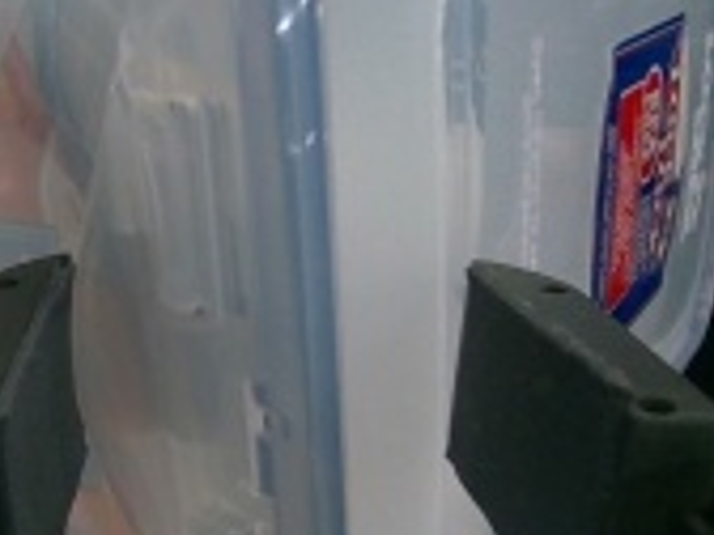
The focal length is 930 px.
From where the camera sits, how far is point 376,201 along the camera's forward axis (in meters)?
0.117

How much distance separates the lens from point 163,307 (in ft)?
0.383

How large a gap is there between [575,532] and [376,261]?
0.044 m

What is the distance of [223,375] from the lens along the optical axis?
0.373 feet

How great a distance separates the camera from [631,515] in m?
0.085

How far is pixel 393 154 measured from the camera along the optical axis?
119 mm

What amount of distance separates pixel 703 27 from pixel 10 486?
0.197 metres

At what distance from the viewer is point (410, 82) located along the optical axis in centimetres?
12.1

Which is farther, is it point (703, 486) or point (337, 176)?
point (337, 176)

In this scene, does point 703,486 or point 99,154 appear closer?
point 703,486

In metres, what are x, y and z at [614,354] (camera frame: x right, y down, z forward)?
(0.024, 0.009, 0.094)

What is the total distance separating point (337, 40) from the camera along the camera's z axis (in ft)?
0.333

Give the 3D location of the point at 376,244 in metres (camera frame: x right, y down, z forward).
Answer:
(0.002, -0.003, 0.119)

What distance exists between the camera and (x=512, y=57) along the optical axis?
156 mm

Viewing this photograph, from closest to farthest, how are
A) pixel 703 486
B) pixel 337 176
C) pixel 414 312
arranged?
1. pixel 703 486
2. pixel 337 176
3. pixel 414 312

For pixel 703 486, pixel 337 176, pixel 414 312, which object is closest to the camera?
pixel 703 486

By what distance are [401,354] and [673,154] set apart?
120 mm

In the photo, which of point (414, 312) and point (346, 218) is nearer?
point (346, 218)

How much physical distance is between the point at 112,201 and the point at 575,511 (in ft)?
0.223

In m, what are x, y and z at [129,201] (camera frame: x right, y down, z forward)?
(-0.029, -0.008, 0.116)

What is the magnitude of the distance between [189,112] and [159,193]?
0.012 metres

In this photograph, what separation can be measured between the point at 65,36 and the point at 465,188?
0.208 feet

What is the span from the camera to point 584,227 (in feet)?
0.630
